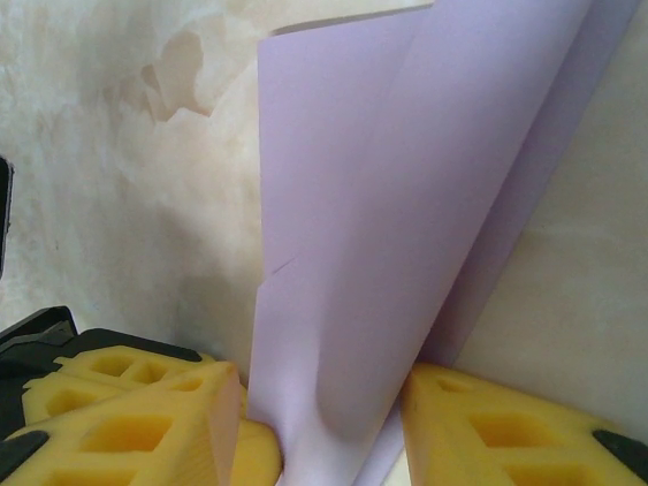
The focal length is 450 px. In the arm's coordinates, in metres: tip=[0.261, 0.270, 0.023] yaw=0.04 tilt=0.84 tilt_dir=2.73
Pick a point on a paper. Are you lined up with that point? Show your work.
Paper: pixel (418, 128)
Going straight down, the gripper lands at: (334, 379)
Error right in the picture ≈ 0.020 m
Error up in the picture ≈ 0.051 m
Picture right, in the arm's axes = (cos(yaw), sin(yaw)) = (cos(0.04), sin(0.04)) = (0.999, 0.040)
Picture up, in the arm's axes = (-sin(yaw), cos(yaw)) = (-0.040, 0.999)
Move = error right × picture right + error up × picture up = 0.020 × (0.999, 0.040) + 0.051 × (-0.040, 0.999) = (0.018, 0.052) m
Goal = tip + move = (0.261, 0.270) + (0.018, 0.052) = (0.279, 0.322) m
Distance to move = √(0.018² + 0.052²) = 0.055 m
Lined up (within 0.02 m)? 0.055 ≥ 0.02, so no
